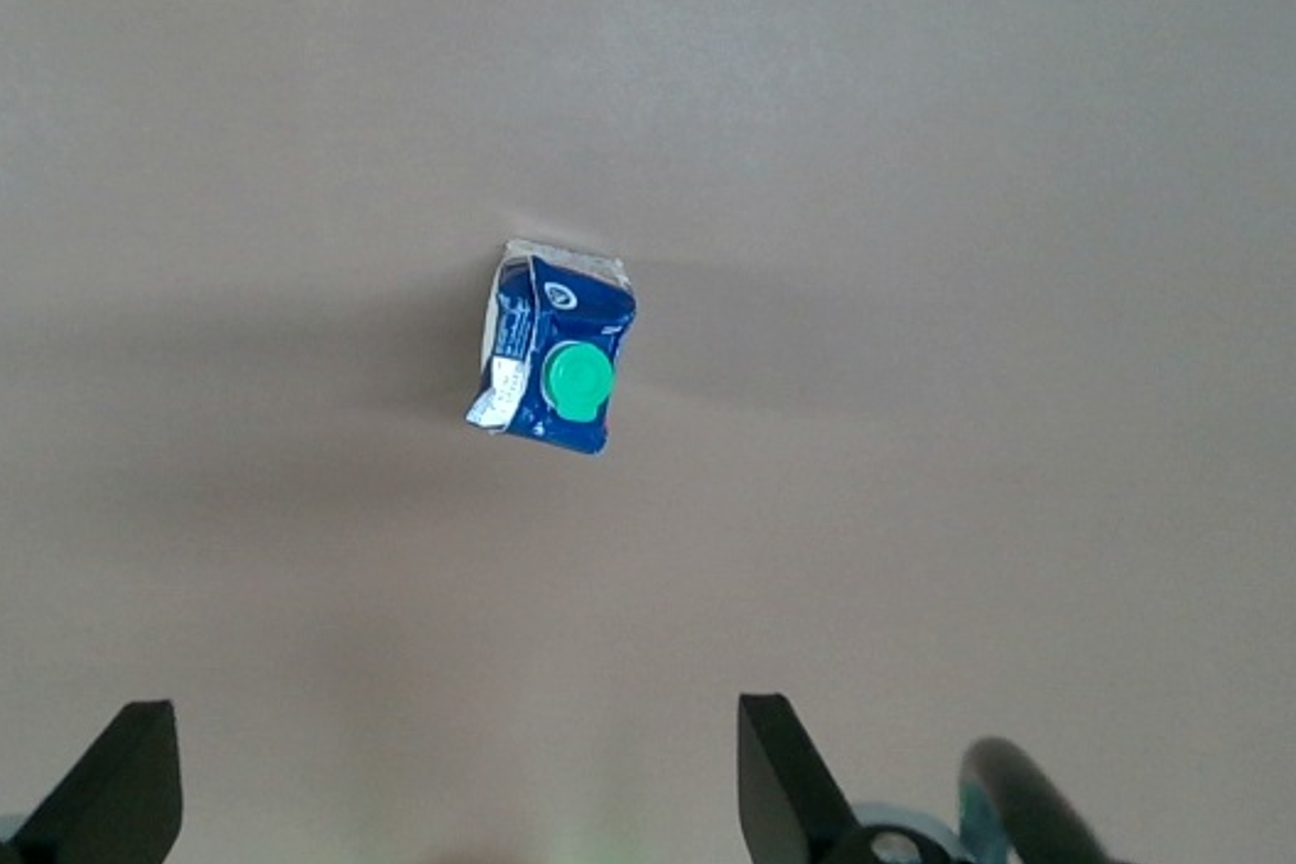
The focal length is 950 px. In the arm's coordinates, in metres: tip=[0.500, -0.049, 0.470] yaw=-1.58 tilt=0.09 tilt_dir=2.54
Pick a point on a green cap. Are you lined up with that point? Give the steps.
Green cap: pixel (578, 374)
Going straight down, the gripper lands at: (522, 382)
Error right in the picture: about 0.025 m
Error up in the picture: about 0.003 m
Picture right, in the arm's axes = (cos(yaw), sin(yaw)) = (cos(-1.58), sin(-1.58)) = (-0.009, -1.000)
Picture up, in the arm's axes = (-sin(yaw), cos(yaw)) = (1.000, -0.009)
Move = error right * picture right + error up * picture up = 0.025 * (-0.009, -1.000) + 0.003 * (1.000, -0.009) = (0.003, -0.025) m
Target = tip + move = (0.500, -0.049) + (0.003, -0.025) = (0.503, -0.074) m
Length of the move = sqrt(0.003^2 + (-0.025)^2) = 0.025 m
Lined up (within 0.02 m)? 0.025 >= 0.02, so no
